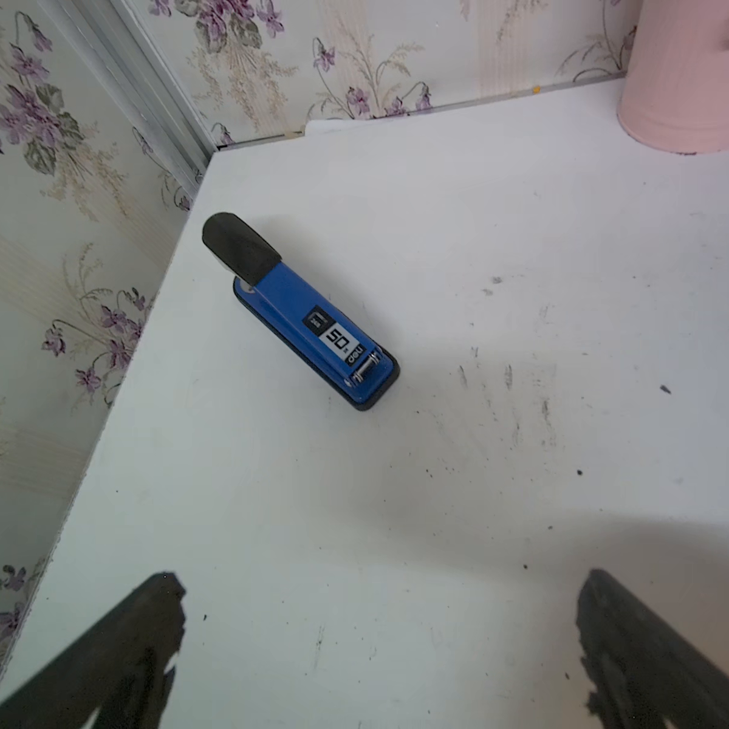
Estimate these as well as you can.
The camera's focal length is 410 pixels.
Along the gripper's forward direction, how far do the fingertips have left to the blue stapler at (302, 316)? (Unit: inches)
About 6.1 inches.
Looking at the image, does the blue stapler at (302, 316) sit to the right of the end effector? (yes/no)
no
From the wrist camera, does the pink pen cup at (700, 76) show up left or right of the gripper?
Right, that's it.
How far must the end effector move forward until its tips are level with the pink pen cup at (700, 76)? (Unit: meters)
0.206 meters forward.
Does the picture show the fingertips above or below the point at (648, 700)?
In the picture, the fingertips are above the point at (648, 700).
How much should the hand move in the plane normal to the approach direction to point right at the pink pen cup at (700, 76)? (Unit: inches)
Move 7.0 inches right and 4.6 inches up.
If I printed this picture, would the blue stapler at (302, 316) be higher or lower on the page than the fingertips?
In the picture, the blue stapler at (302, 316) appears higher than the fingertips.
